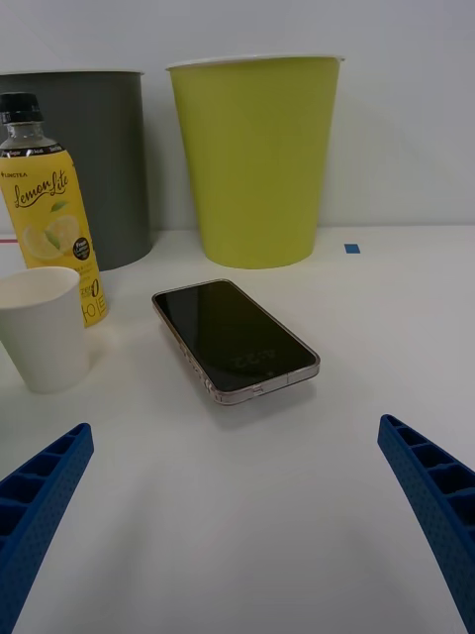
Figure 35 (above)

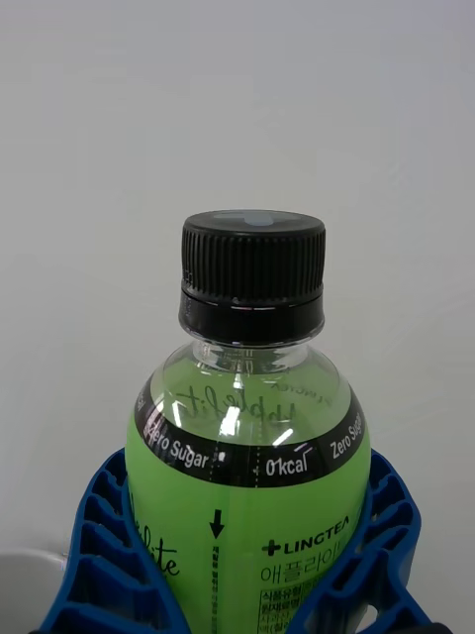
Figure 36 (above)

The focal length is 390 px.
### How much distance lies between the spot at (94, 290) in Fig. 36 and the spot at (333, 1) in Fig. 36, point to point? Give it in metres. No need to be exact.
0.22

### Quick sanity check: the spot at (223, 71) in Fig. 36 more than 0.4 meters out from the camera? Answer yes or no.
No.

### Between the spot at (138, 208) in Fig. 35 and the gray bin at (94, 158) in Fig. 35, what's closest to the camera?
gray bin at (94, 158) in Fig. 35

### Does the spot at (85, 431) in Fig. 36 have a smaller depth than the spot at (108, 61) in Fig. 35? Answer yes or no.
Yes.

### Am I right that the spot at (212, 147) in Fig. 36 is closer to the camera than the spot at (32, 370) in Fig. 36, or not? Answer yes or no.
Yes.

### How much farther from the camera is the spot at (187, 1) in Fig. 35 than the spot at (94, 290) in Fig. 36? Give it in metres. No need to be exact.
0.24

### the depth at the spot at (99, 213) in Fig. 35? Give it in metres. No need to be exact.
0.48

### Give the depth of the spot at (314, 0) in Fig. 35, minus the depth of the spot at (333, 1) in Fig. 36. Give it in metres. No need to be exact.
0.27

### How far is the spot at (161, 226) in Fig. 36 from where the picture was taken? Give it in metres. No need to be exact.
0.24

